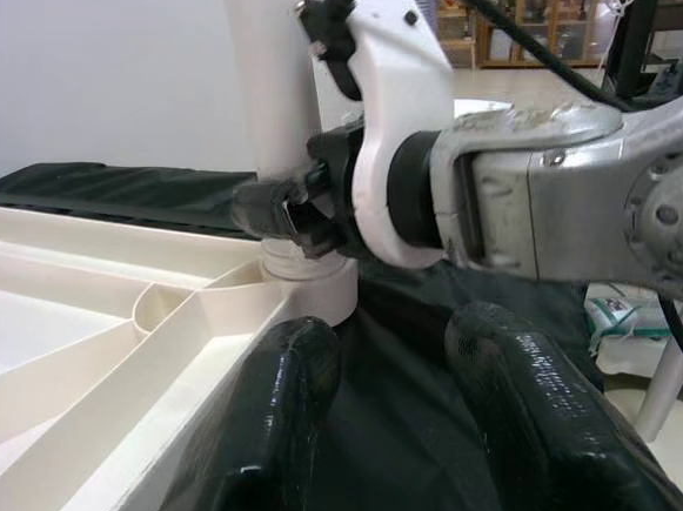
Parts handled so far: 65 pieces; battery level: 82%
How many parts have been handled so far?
65 pieces
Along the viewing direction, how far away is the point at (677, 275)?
The depth is 5.0 inches.
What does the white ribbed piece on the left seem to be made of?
It seems to be made of molded plastic.
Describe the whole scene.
A robot arm with a white and black gripper is holding a white post beside an upturned white piece with raised ribs. Two shiny black gripper fingers reach in from the bottom of the view, and black sheeting covers the surface underneath. A plain pale wall is behind on the left, and a room with wooden cabinets is in the background on the right.
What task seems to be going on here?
Assembling or taking apart a white plastic table or stool
